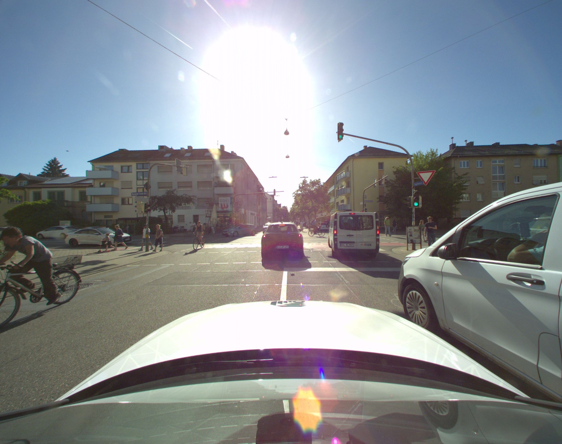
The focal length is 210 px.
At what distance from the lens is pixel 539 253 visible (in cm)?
158

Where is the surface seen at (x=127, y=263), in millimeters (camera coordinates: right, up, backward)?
(-6556, -1735, -8754)

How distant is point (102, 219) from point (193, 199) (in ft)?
53.0

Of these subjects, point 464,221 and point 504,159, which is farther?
point 504,159

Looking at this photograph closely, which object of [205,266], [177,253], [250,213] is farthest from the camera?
[250,213]

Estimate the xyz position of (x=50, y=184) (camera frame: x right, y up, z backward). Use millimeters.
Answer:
(-41911, 6352, -37575)

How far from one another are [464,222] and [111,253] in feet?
49.9

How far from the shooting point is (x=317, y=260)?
830cm

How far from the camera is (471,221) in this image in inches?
89.1

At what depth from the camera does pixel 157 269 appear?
7.25 metres

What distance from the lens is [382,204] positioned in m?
35.2

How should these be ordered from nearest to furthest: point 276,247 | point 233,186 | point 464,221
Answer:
point 464,221 < point 276,247 < point 233,186

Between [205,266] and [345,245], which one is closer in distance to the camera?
[205,266]

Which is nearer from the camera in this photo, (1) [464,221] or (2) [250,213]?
(1) [464,221]

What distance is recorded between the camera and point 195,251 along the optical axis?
1200 cm

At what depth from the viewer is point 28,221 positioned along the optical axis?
28.0m

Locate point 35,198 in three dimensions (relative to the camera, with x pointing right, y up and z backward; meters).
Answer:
(-43.30, 3.82, -36.43)

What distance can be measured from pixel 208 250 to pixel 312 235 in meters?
12.1

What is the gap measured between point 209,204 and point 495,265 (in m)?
34.4

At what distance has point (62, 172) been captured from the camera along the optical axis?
73.8m

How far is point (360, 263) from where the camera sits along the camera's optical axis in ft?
25.1

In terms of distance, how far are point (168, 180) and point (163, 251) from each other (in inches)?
1104

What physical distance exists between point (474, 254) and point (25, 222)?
44501 millimetres
